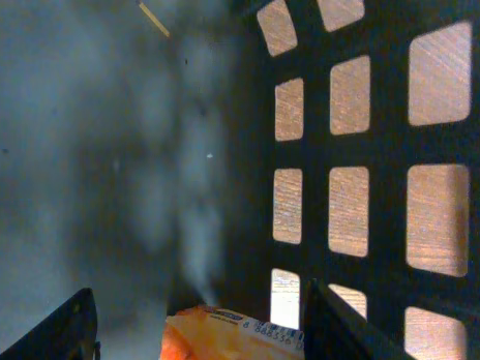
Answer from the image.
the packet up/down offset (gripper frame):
Down: 1.1 centimeters
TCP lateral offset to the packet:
Right: 0.8 centimeters
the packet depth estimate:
9.7 centimeters
